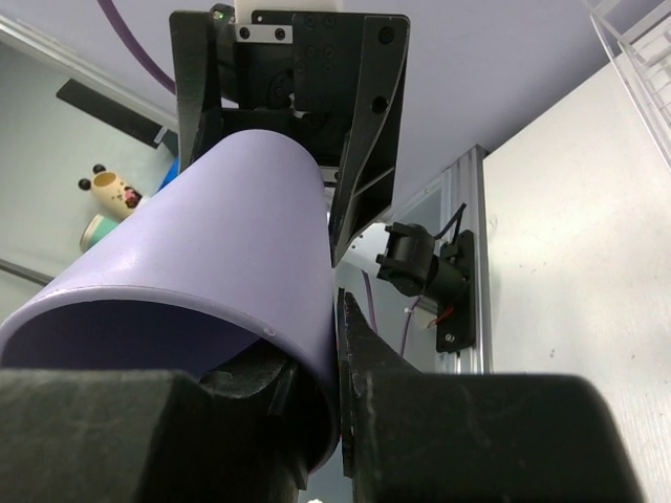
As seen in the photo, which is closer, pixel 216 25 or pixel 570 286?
pixel 216 25

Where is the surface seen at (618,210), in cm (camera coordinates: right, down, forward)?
(30.7, -4.4, 45.7)

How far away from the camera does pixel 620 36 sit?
48.8cm

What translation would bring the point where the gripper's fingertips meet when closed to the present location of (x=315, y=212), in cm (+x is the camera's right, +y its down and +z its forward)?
(-0.5, -3.2, 0.0)

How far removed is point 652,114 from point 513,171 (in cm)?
20.1

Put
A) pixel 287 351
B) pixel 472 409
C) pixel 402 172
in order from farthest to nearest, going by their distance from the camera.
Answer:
pixel 402 172 → pixel 287 351 → pixel 472 409

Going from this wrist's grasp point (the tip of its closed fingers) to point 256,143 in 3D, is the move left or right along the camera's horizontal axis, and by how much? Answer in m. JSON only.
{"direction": "left", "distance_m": 0.031}

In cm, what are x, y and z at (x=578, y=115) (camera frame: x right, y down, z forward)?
(33.2, -18.9, 57.8)

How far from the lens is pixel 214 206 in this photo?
0.371ft

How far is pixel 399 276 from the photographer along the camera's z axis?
55.9 cm

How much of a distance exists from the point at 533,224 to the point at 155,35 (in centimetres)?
66.3

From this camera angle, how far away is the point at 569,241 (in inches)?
19.54

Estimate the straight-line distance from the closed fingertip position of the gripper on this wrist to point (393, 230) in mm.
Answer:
426

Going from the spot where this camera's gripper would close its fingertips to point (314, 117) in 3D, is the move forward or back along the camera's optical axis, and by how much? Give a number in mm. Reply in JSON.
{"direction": "forward", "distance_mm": 90}

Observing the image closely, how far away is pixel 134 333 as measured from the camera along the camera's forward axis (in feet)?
0.421

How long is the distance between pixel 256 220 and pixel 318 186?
0.068 metres

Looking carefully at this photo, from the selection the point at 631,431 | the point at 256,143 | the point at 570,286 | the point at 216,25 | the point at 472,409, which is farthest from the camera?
the point at 570,286

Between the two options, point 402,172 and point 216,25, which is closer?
point 216,25

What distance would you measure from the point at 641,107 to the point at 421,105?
13.03 inches

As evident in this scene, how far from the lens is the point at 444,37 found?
2.039 feet

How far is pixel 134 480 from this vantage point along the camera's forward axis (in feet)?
0.094

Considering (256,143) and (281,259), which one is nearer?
(281,259)

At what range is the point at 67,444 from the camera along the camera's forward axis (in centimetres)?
3.0

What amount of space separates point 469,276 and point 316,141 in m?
0.430

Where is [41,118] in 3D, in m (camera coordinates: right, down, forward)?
(-1.880, -0.812, 2.532)

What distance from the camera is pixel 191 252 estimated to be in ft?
0.300

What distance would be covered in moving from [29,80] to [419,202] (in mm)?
2906
